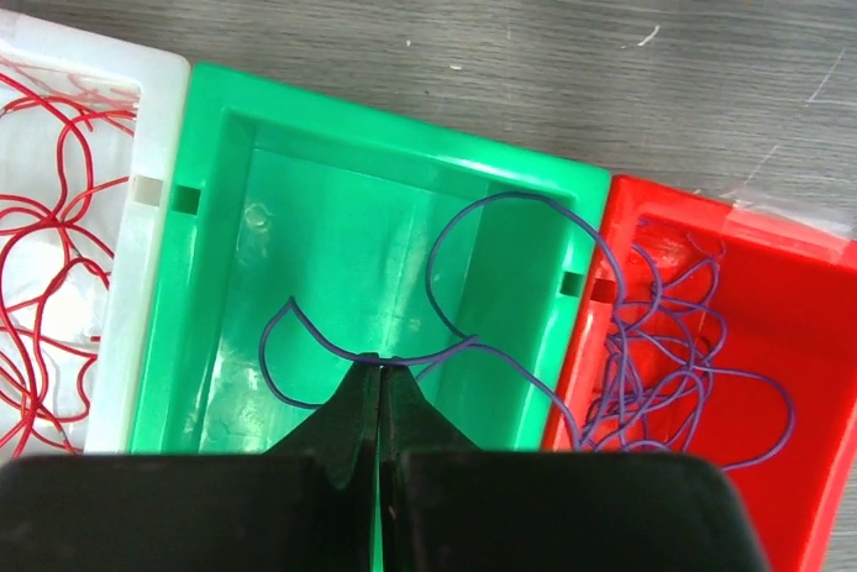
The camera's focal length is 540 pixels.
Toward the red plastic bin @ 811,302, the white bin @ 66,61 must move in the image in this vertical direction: down.
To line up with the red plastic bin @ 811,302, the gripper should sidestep right.
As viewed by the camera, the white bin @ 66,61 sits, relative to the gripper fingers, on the left.
